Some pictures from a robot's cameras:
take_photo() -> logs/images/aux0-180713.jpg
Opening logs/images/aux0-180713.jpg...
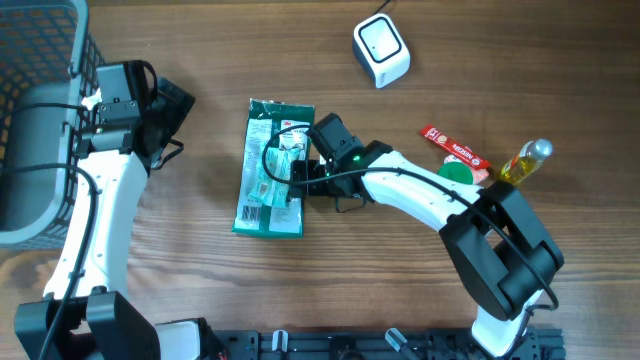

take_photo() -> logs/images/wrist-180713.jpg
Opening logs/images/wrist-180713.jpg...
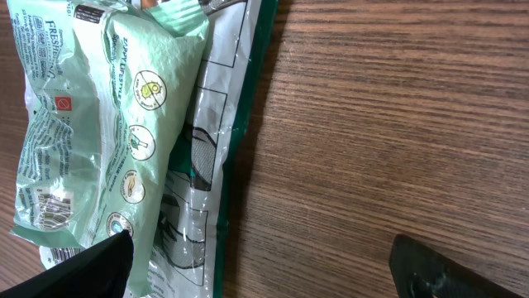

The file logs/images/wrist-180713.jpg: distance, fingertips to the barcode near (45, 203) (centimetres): 10.5
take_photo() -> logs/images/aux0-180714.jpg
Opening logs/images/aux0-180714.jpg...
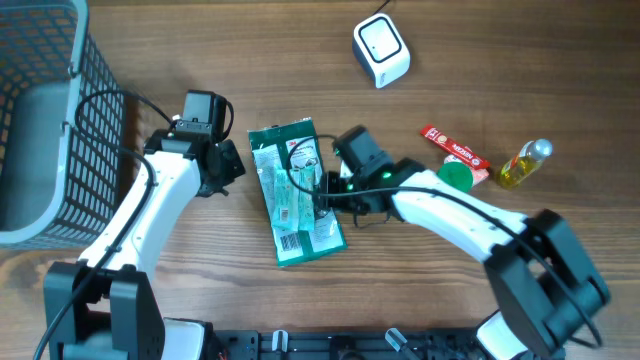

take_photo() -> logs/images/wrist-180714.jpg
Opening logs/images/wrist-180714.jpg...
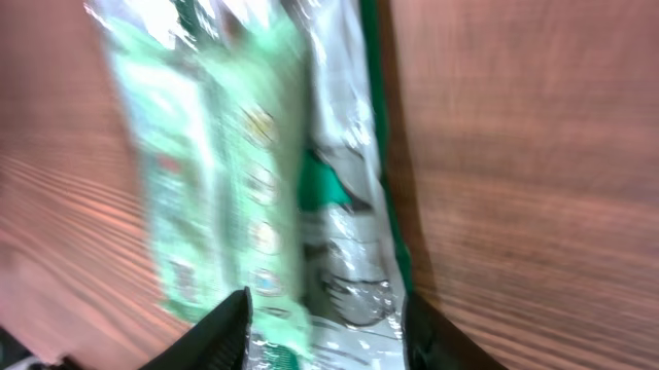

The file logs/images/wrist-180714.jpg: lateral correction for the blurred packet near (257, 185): left
